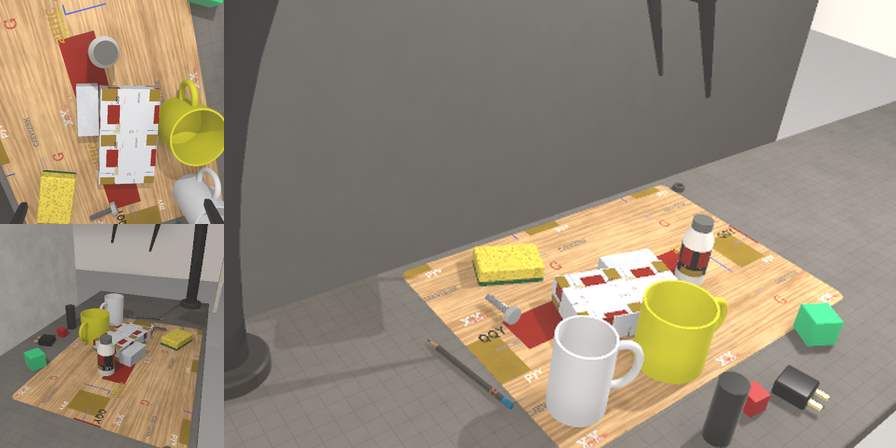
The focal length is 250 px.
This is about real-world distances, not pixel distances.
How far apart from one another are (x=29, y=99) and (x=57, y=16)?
142 millimetres

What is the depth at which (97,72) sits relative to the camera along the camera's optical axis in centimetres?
41.1

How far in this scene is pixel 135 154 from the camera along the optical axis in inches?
16.29

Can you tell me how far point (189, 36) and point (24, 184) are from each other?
0.387 meters

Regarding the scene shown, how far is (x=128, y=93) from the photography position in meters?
0.386

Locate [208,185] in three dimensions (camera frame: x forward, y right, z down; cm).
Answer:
(44.9, 17.5, 13.3)

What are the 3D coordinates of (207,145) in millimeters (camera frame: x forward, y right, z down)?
(409, 158, 55)

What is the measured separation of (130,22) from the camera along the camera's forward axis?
39.6 centimetres

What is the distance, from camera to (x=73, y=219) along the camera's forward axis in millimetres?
478

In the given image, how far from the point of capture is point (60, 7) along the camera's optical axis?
380 mm

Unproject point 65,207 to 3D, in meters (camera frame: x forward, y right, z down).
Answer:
(0.440, -0.081, 0.168)

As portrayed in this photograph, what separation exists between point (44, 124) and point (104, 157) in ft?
0.377

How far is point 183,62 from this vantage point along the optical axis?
0.422 meters

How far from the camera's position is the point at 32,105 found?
1.358 feet

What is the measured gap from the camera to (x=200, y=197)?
0.409 meters
